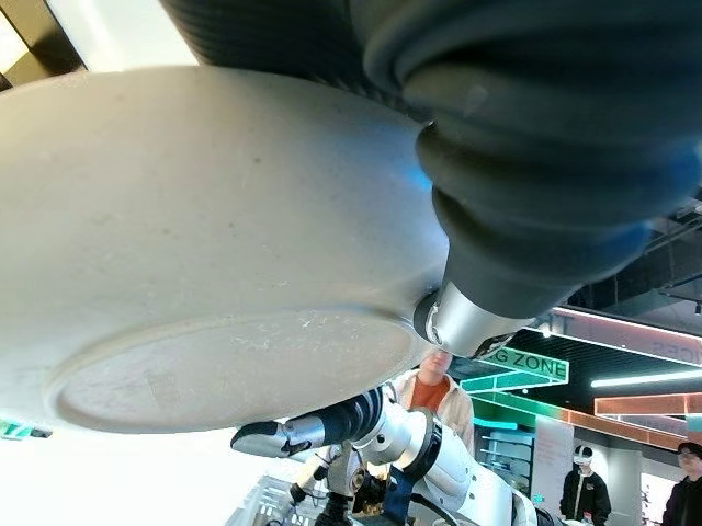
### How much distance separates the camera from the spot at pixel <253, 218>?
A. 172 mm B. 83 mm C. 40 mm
B

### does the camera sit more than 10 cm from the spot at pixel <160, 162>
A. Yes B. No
B

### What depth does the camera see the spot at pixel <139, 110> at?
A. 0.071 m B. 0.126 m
A

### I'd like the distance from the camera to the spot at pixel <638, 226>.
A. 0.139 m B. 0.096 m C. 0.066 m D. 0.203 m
C

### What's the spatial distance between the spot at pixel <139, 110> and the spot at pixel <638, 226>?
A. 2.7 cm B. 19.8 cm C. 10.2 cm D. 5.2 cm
C

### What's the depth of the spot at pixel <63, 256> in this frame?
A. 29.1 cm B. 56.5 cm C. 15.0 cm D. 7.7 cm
D

